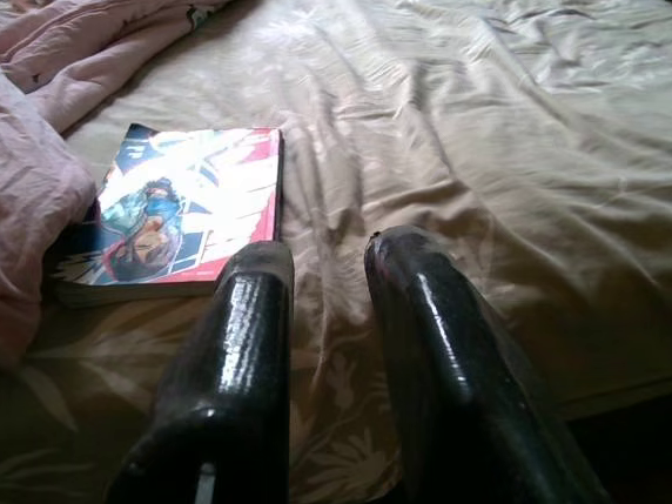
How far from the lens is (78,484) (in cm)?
32.5

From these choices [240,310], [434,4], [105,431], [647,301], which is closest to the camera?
[240,310]

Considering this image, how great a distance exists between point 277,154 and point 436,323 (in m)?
0.39

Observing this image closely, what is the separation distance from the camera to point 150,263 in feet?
1.08

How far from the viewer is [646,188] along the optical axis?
1.328 feet

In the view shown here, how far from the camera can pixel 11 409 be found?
29.1cm

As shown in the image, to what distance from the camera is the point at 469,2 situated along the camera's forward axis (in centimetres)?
80.2

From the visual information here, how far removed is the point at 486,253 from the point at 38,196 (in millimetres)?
318

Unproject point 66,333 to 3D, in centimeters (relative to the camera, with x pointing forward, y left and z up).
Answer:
(30.7, 18.1, -5.4)

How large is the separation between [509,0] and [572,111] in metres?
0.41

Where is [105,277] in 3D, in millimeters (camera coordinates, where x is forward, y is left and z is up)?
(317, 159, -18)

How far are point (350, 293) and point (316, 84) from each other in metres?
0.33

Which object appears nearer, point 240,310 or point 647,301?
point 240,310

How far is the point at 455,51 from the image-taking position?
2.127ft

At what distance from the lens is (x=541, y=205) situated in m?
0.39

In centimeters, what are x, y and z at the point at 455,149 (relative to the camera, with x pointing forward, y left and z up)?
(45.4, -11.4, 9.8)

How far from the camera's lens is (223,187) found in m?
0.40

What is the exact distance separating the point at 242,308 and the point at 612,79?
657mm

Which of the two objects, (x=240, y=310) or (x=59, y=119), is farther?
(x=59, y=119)

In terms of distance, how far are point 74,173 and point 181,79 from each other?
307mm

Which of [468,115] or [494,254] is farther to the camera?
[468,115]

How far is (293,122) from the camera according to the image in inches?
19.55

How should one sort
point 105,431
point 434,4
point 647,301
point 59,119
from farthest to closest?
1. point 434,4
2. point 59,119
3. point 647,301
4. point 105,431
